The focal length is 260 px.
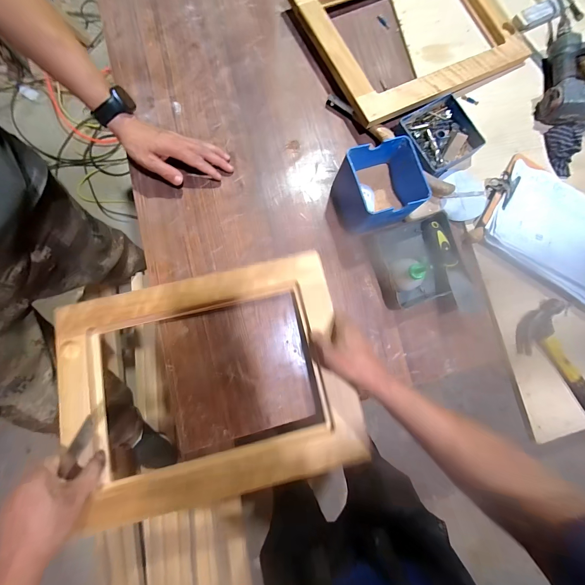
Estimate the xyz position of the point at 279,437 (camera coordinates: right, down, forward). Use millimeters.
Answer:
(-22, 235, 423)

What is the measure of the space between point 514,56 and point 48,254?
1.091 metres

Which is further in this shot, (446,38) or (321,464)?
(446,38)

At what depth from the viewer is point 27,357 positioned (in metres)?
0.517

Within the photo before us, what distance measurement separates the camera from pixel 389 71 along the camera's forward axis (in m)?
0.577

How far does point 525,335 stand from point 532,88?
55.8 cm

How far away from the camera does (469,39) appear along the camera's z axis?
58.3cm

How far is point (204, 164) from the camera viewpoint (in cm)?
48.7

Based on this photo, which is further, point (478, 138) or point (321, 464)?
point (478, 138)

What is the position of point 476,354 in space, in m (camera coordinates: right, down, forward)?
(0.377, 0.128, 0.536)

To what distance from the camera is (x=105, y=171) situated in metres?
1.267

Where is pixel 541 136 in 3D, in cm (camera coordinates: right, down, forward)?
(55.2, -34.5, 57.9)

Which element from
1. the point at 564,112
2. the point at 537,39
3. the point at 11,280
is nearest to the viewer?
the point at 11,280

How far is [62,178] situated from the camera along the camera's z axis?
3.910 ft

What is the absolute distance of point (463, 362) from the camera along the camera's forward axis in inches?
21.08

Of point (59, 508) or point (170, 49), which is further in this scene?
point (170, 49)

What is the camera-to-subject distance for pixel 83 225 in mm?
640

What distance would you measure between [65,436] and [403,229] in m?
0.699

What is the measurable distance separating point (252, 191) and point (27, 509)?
563 millimetres

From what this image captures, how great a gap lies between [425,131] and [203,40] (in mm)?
504

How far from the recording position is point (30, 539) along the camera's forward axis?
301mm

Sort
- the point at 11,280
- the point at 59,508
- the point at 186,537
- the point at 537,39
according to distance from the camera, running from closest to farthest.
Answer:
the point at 59,508
the point at 11,280
the point at 537,39
the point at 186,537

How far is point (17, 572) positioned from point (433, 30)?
1130mm
